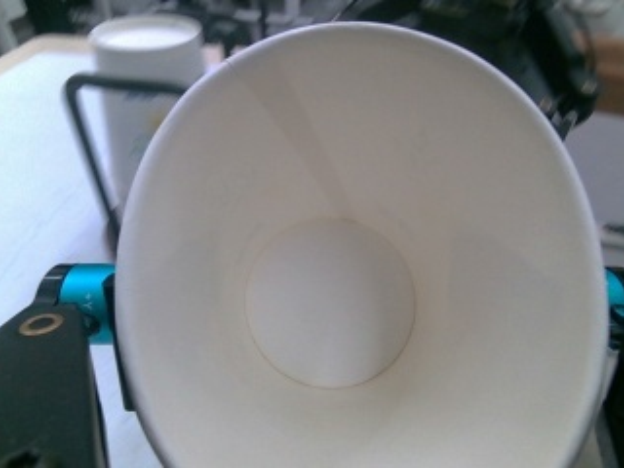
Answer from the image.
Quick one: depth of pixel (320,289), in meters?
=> 0.110 meters.
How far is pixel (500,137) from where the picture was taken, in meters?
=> 0.081 meters.
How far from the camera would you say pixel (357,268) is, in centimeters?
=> 11.2 centimeters.
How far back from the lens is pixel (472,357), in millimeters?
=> 85 millimeters.
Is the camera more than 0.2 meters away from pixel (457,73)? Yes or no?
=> No.
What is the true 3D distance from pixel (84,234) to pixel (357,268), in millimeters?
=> 248 millimeters.
